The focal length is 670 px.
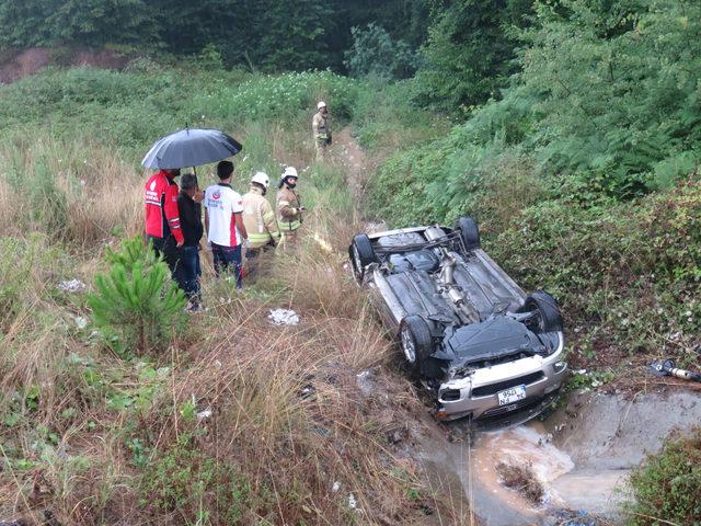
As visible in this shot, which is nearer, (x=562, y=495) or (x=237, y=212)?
(x=562, y=495)

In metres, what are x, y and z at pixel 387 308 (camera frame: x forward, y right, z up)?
(6.50, 0.36, -0.44)

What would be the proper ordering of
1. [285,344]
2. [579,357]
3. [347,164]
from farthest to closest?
[347,164], [579,357], [285,344]

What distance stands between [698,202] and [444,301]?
2.67 metres

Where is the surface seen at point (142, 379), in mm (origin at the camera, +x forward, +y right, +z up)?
(4848, -1509, -848)

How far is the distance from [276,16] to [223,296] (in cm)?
2368

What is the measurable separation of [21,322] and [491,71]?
1251 cm

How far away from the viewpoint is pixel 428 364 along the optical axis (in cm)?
563

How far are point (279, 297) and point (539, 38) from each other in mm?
5841

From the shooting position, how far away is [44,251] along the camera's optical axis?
7.36m

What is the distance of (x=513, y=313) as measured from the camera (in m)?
6.18

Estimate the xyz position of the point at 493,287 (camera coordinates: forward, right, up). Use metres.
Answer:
(6.66, 1.43, -0.25)

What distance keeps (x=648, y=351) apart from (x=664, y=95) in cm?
373

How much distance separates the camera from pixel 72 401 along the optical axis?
463 cm

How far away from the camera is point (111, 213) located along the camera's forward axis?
9.20 metres

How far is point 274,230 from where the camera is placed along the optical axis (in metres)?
8.07

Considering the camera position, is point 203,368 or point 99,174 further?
point 99,174

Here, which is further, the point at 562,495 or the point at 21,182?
the point at 21,182

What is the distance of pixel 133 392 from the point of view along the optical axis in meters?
4.70

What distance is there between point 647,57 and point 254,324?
5990mm

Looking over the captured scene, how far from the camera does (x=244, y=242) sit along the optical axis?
838cm

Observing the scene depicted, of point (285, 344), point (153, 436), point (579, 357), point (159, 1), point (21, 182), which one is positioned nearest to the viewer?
point (153, 436)

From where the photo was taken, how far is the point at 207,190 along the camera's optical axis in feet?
23.6
